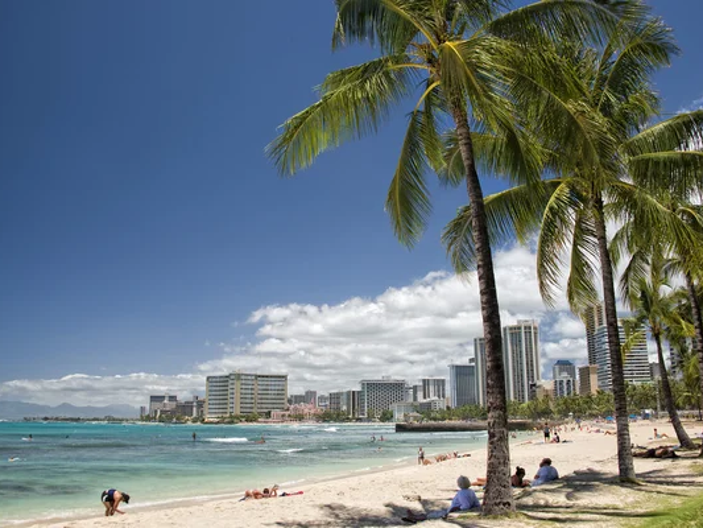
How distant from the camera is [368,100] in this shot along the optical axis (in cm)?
843

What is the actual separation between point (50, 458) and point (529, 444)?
38584 mm

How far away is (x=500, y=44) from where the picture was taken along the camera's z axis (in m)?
7.14

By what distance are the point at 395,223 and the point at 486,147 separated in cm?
214

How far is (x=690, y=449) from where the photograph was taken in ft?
58.3

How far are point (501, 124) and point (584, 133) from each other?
4.32 feet

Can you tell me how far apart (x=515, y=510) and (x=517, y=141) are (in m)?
5.21

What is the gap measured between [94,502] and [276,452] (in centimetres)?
3257

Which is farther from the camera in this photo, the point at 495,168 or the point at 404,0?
the point at 495,168

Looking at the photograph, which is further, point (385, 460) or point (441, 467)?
point (385, 460)

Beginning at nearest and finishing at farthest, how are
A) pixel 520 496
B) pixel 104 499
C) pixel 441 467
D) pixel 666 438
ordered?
pixel 520 496 → pixel 104 499 → pixel 441 467 → pixel 666 438

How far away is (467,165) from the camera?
25.9 feet

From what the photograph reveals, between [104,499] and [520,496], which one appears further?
[104,499]

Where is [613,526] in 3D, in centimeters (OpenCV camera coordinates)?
(306, 305, 641)

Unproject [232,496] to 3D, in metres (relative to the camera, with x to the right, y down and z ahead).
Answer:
(-4.03, 7.91, 19.04)

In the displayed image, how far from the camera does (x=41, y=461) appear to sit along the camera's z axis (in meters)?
39.7

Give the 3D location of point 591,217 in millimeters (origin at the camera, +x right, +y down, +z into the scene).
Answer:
(4689, -915, 10750)

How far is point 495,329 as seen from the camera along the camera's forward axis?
7.40 meters

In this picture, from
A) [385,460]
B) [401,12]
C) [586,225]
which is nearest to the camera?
[401,12]

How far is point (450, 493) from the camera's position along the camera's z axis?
629 inches

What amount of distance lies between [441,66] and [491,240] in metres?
4.15

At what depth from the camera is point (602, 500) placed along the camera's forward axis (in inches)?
327

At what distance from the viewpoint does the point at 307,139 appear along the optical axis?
8451mm
